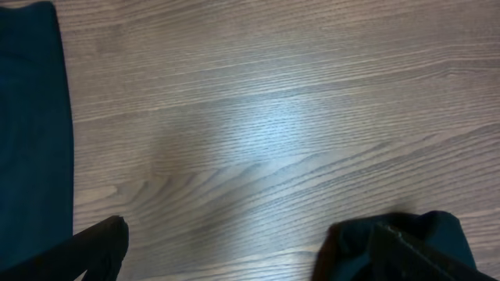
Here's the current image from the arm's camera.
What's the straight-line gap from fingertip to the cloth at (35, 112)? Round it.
Approximately 35 cm.
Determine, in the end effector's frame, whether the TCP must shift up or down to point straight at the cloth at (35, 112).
Down.
